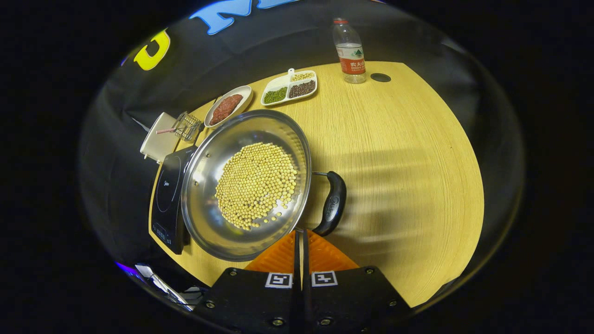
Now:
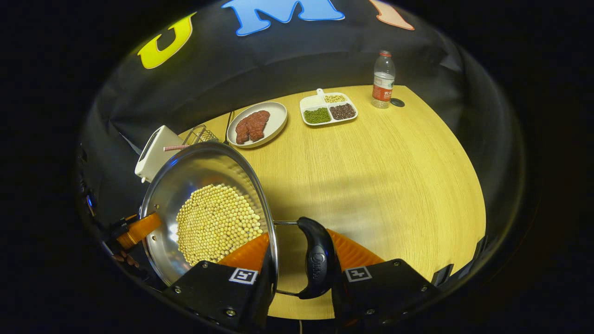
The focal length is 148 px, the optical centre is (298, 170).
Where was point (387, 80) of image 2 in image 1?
[349, 49]
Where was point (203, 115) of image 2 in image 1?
[197, 100]
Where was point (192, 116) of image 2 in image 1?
[190, 102]
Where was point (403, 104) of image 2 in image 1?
[388, 79]
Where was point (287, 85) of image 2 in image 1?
[263, 68]
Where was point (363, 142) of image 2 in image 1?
[309, 121]
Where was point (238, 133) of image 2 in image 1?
[214, 116]
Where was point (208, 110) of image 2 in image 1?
[201, 96]
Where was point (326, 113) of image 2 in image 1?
[284, 92]
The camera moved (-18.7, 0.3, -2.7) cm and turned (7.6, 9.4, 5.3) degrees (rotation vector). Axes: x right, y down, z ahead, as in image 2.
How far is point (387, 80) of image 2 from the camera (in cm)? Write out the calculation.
Match in image 1: (349, 49)
Lens distortion: too large to triangulate
Estimated depth ≈ 26.9 cm
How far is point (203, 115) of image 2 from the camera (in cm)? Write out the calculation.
Match in image 1: (197, 100)
Lens distortion: too large to triangulate
Estimated depth ≈ 50.9 cm
